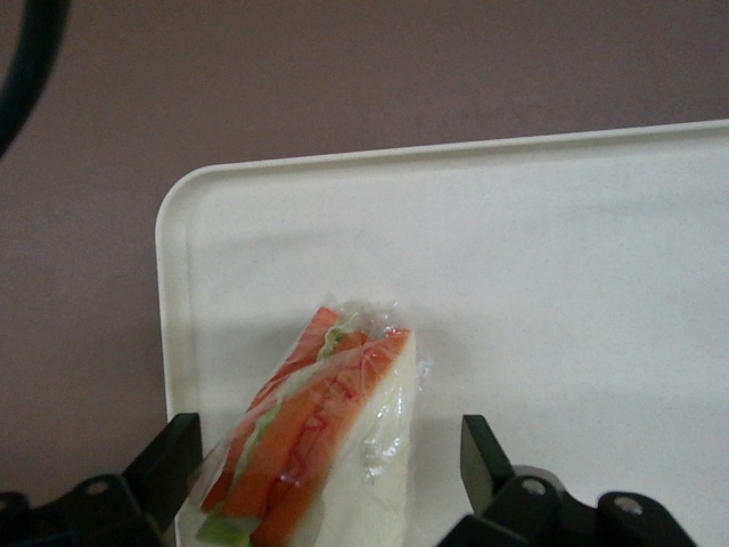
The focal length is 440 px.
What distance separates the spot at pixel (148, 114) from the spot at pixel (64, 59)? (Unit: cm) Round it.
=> It comes to 6 cm.
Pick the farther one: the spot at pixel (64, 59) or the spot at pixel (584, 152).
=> The spot at pixel (64, 59) is farther.
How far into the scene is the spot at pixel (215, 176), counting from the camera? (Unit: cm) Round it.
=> The camera is 22 cm from the spot at pixel (215, 176).
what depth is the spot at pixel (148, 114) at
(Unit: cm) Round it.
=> It's 24 cm away.
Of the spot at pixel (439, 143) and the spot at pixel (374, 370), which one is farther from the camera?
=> Probably the spot at pixel (439, 143).
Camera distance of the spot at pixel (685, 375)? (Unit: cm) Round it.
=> 21 cm from the camera.
